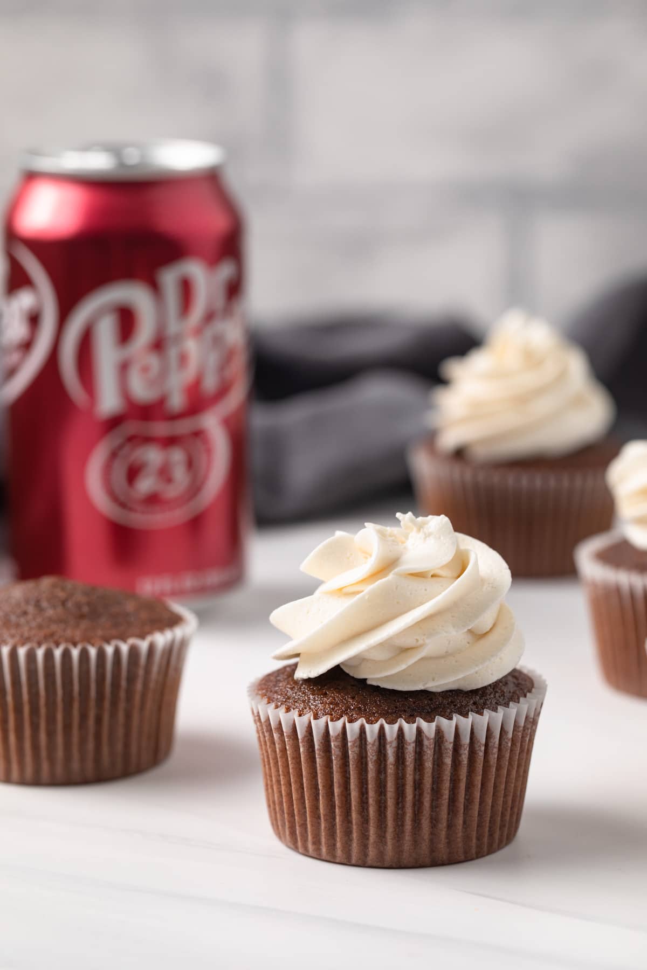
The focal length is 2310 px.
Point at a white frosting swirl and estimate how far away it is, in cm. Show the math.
Location: (404, 609)
Endpoints: (274, 611), (510, 611)
Size in the image = 510 - 274 = 236 px
Real size ≈ 5.3 cm
Depth = focal length × real size / size in the image = 2310 × 5.3 / 236 = 51.9 cm
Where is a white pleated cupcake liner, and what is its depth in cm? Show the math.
Location: (398, 782)
Endpoints: (267, 788), (526, 779)
Size in the image = √((526 - 267)² + (788 - 779)²) = 259 px
Real size ≈ 5.7 cm
Depth = focal length × real size / size in the image = 2310 × 5.7 / 259 = 50.8 cm
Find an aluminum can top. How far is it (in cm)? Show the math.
Location: (125, 160)
Endpoints: (20, 166), (224, 156)
Size in the image = √((224 - 20)² + (166 - 156)²) = 204 px
Real size ≈ 5.9 cm
Depth = focal length × real size / size in the image = 2310 × 5.9 / 204 = 66.8 cm
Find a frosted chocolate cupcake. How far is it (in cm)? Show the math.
Location: (399, 702)
Endpoints: (381, 865), (416, 519)
Size in the image = √((416 - 381)² + (865 - 519)²) = 348 px
Real size ≈ 7.8 cm
Depth = focal length × real size / size in the image = 2310 × 7.8 / 348 = 51.8 cm
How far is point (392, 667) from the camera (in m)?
0.509
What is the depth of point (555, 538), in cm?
76.6
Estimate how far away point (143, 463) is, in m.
0.686
